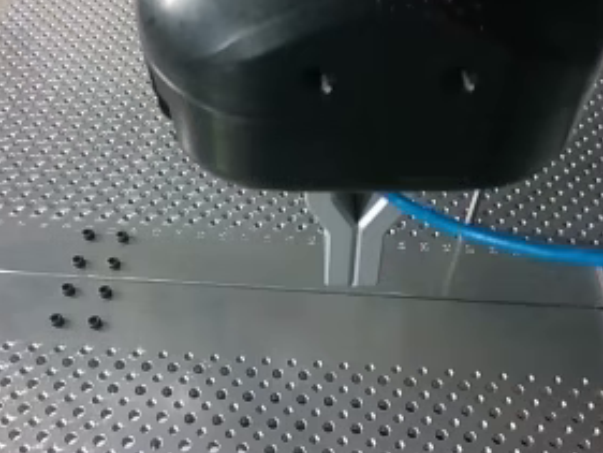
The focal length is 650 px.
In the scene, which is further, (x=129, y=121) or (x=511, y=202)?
(x=129, y=121)

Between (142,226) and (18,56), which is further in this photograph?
(18,56)

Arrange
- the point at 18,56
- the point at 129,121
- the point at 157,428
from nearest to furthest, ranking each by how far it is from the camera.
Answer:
the point at 157,428
the point at 129,121
the point at 18,56

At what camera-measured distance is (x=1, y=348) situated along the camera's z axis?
501 mm

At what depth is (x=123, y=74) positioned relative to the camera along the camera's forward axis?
2.420ft

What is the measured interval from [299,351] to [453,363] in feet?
0.391

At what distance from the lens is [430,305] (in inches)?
21.04

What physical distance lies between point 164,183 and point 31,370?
0.214 metres

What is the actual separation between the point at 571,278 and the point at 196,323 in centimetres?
31.8

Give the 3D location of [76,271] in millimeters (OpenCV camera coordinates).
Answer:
(-190, 38, 551)

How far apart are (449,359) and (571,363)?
9.4 cm

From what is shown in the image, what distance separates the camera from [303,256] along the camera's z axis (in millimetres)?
567

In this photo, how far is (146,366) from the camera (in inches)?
19.52

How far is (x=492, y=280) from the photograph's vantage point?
55.3 centimetres

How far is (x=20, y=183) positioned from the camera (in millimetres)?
620

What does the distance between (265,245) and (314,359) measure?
0.122 m

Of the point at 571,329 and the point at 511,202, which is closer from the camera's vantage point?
the point at 571,329

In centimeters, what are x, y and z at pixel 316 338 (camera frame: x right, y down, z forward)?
(1.2, 8.8, 51.2)

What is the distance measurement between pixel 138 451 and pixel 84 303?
14.0cm

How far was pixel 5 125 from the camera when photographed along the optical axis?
0.675m

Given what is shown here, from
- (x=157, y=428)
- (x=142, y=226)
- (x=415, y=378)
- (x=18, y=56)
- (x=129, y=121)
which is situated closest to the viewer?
(x=157, y=428)

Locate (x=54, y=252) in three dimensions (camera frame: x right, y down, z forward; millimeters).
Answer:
(-214, 22, 565)

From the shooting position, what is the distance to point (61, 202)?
1.985ft
